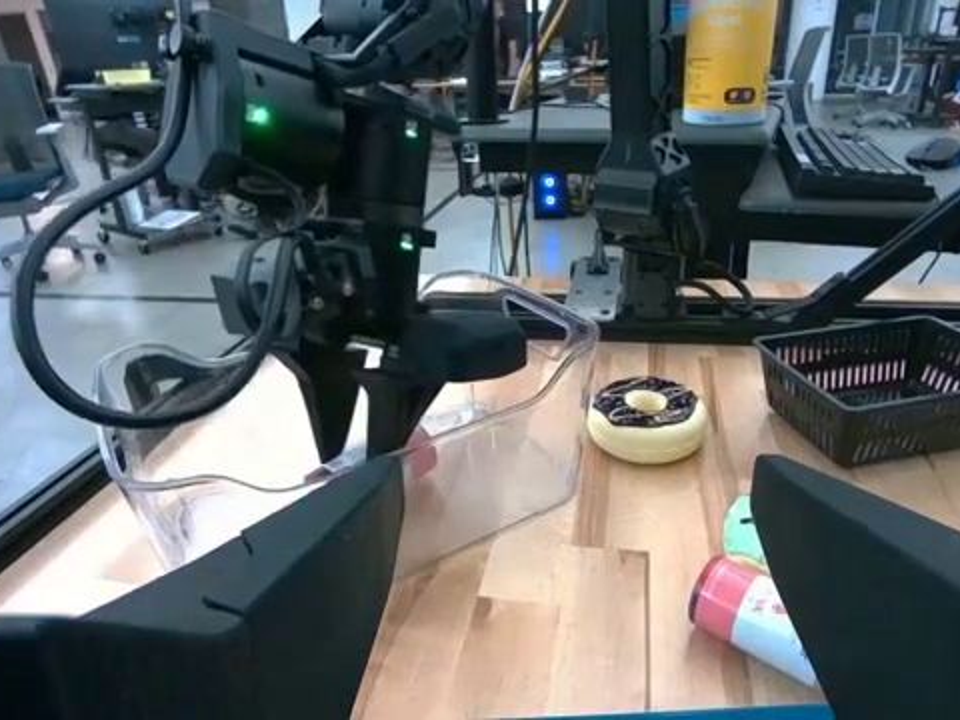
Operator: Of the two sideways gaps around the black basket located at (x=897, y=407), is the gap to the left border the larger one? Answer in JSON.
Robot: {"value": "yes"}
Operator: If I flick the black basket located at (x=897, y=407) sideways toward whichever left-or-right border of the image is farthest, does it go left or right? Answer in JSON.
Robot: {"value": "left"}
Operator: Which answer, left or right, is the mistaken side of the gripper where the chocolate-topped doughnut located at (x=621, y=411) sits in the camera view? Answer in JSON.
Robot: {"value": "left"}
